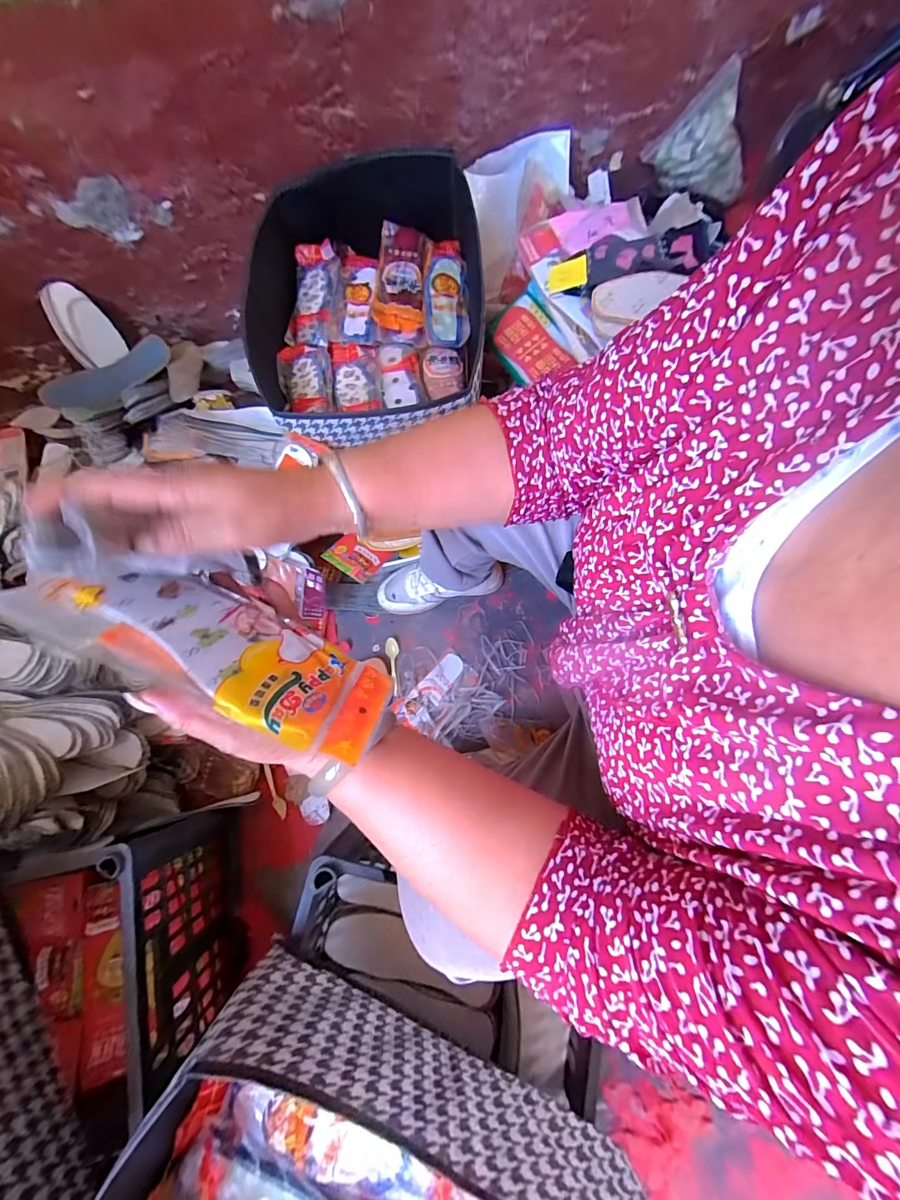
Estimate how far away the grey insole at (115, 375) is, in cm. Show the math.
Edges: (44, 404), (169, 347)
Actual size ≈ 26.9 cm
Size in pixels = √((169 - 44)² + (404 - 347)²) = 137 px
Focal length ≈ 430 px
Depth = focal length × actual size / size in pixels = 430 × 26.9 / 137 = 84.4 cm
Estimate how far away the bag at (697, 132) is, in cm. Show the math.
Edges: (730, 57), (730, 205)
Actual size ≈ 34.9 cm
Size in pixels = 205 - 57 = 148 px
Depth = focal length × actual size / size in pixels = 430 × 34.9 / 148 = 101.4 cm
